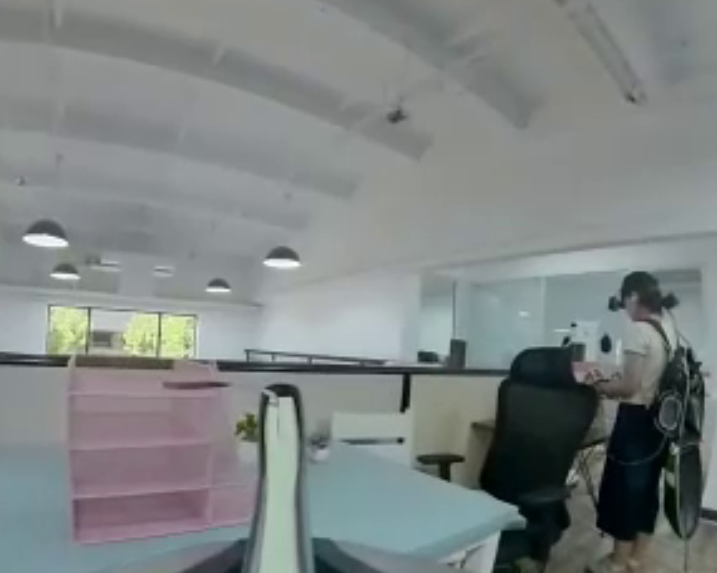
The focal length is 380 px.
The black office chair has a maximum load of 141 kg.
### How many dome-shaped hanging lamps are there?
There are four dome-shaped hanging lamps.

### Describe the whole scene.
A light blue table in the foreground holds a pink shelf unit and a small green plant, with part of a gripper in front. To the right, a person wearing head-mounted gear and a backpack stands beside a black office chair. The room has a high white ceiling, hanging lamps, a window showing greenery, and glass panels on the right.

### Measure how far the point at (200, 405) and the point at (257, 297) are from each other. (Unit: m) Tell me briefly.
It's about 6.23 m.

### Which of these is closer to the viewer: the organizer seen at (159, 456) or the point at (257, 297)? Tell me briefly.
I'd say the organizer seen at (159, 456).

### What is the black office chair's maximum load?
141 kg

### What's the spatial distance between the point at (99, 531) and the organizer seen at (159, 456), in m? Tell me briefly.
Roughly 0.16 m in a straight line.

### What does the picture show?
A bright office with a pink shelf unit on a light blue table, a black office chair, and a person standing on the right.

